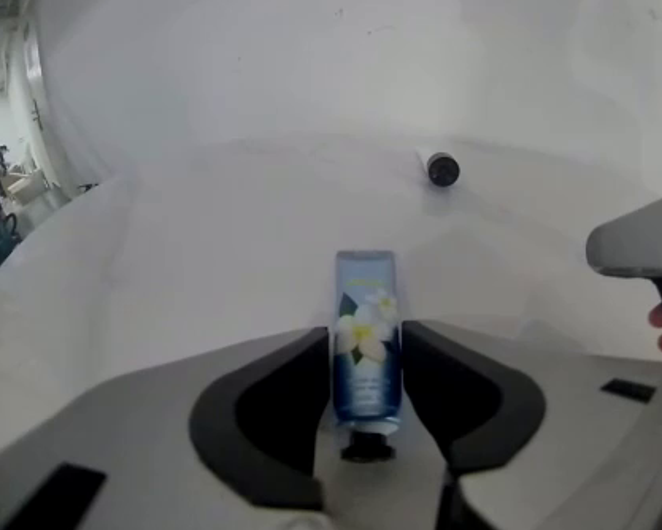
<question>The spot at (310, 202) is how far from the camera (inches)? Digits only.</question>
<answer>8.2</answer>
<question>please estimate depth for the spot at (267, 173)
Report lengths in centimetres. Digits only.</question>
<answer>25.5</answer>
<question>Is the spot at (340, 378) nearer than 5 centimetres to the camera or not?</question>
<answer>no</answer>
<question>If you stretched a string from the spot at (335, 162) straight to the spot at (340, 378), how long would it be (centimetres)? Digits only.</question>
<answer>24.3</answer>
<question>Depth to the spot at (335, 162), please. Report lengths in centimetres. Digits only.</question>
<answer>27.2</answer>
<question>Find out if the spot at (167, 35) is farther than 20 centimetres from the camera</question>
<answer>yes</answer>
